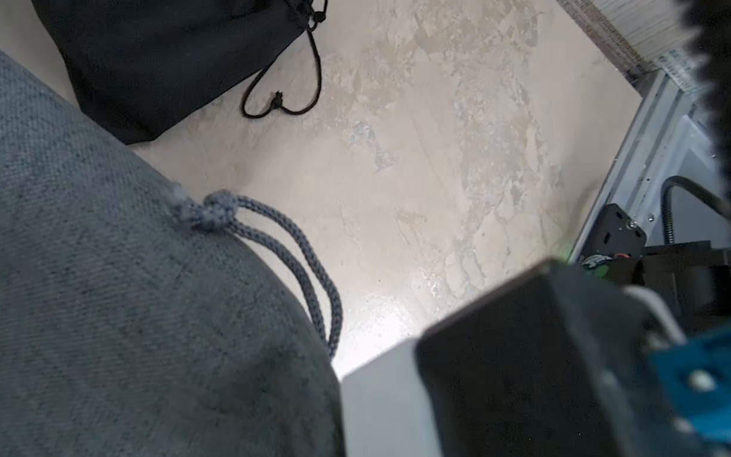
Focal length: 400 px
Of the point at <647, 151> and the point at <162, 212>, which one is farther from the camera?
The point at <647, 151>
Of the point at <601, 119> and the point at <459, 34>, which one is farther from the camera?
The point at <601, 119>
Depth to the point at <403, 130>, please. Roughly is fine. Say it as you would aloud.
Forty-four centimetres
